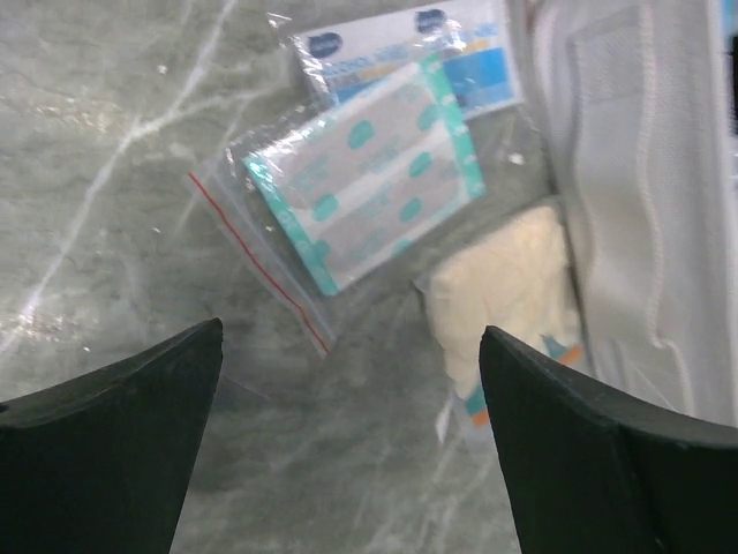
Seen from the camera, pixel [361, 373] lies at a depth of 211 mm.
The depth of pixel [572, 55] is 200 mm.
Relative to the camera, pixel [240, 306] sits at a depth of 184 mm.
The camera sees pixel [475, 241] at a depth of 223 mm.
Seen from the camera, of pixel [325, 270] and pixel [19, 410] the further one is pixel [325, 270].
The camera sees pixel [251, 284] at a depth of 185 mm.
